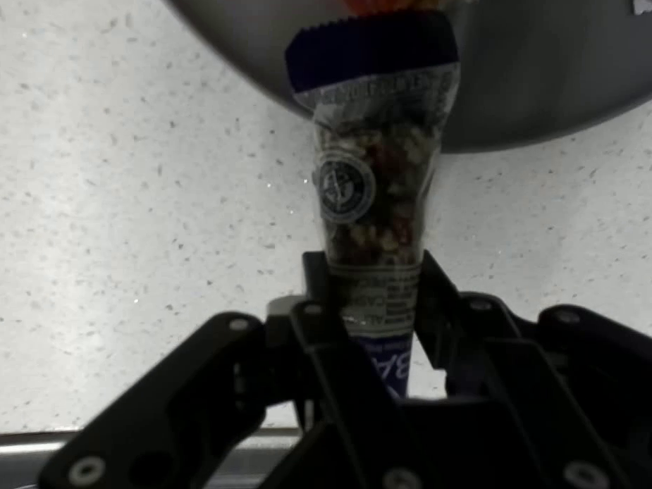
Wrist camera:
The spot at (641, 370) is 119 millimeters above the work surface.
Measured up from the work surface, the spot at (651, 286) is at 0 millimeters.
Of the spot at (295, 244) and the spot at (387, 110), the spot at (295, 244) is lower.
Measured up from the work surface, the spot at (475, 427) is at 132 millimeters.
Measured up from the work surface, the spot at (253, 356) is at 100 millimeters.
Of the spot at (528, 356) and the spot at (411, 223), the spot at (411, 223) is lower.
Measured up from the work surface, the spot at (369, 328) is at 76 millimeters.
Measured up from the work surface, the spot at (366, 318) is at 75 millimeters.
